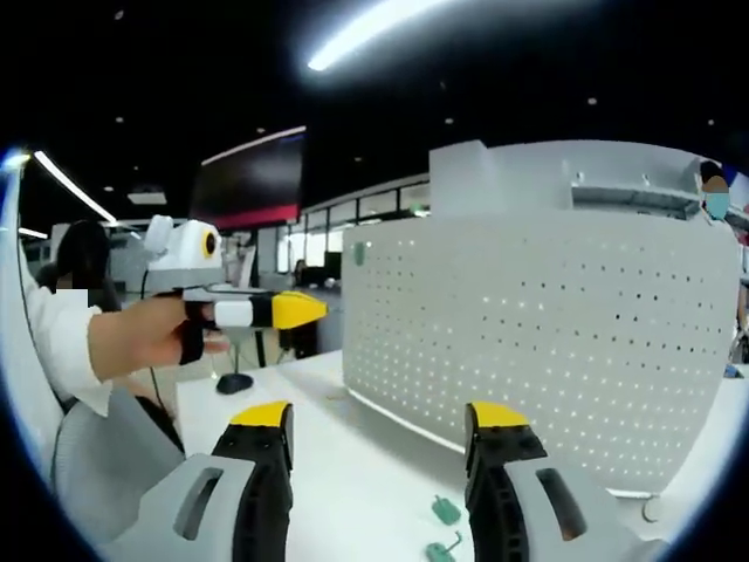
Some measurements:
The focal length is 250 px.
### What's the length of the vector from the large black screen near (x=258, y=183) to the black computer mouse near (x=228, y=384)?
63 centimeters

